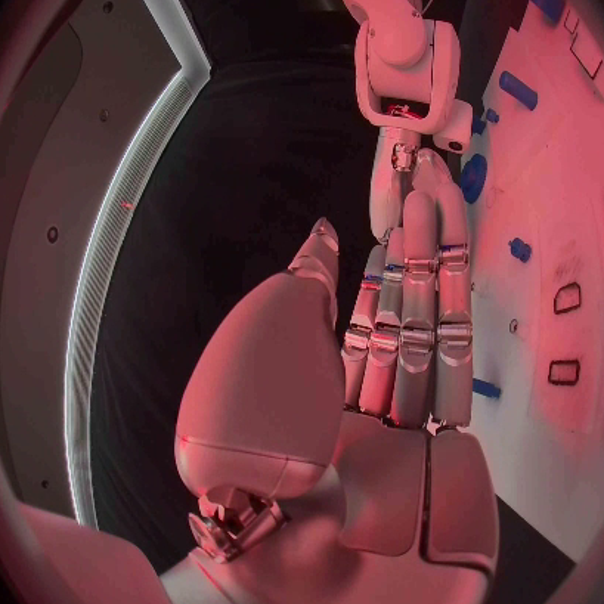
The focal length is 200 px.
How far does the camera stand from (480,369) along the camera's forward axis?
5.78 inches

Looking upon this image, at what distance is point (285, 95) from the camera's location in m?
0.85

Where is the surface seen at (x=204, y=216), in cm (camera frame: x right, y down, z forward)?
(-44.9, -30.8, 83.7)

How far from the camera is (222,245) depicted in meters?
0.80

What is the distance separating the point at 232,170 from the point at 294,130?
0.32 metres

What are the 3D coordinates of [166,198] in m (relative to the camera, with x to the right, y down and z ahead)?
(-0.752, -0.442, 0.915)

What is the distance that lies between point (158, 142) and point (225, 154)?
1.991 ft

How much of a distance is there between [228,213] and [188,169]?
41.5cm

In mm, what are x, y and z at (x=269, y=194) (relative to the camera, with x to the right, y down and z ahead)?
(-138, -353, 784)

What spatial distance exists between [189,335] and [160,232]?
491 millimetres

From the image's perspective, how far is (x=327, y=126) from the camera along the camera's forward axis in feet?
2.55

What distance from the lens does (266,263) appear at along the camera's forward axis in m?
0.75

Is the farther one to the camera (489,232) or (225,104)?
(225,104)

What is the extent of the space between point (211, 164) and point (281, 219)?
49.4cm

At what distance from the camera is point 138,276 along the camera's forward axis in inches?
34.68

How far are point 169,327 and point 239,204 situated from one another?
53.5 centimetres

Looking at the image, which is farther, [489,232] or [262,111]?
[262,111]

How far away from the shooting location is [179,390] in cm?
75.5

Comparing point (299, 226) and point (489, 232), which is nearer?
point (489, 232)

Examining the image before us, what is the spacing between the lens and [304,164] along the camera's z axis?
771mm

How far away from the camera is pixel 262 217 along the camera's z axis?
0.78 m
